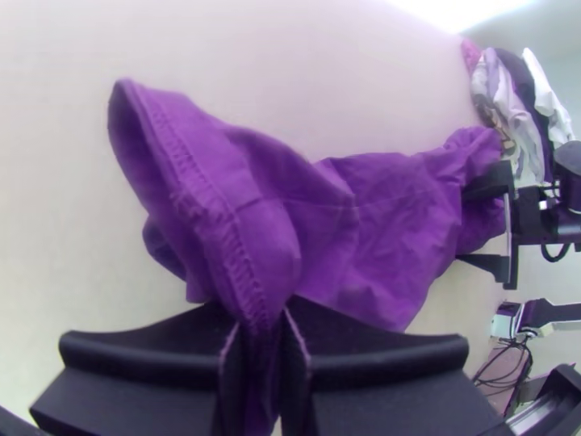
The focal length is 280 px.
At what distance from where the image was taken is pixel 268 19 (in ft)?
0.736

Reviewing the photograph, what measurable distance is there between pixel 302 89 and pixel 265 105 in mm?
44

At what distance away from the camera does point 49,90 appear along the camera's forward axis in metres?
0.130

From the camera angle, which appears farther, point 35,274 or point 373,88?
point 373,88

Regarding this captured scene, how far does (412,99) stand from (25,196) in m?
0.423

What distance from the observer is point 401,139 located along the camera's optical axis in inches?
11.85

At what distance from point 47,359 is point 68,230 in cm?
9.8

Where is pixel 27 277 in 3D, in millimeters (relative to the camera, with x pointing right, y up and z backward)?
(-173, -39, -120)

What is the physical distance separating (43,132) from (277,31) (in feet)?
0.734

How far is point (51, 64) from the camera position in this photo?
0.128 metres

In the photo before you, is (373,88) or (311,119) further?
(373,88)

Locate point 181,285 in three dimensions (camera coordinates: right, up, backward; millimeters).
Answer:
(-73, -46, -175)

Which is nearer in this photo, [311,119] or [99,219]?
[99,219]

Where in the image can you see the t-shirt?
(379, 210)

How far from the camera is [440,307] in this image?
332 mm

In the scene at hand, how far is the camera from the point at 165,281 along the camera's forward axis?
0.558ft

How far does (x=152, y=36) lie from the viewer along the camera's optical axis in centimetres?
17.0

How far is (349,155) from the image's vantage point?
0.837 ft
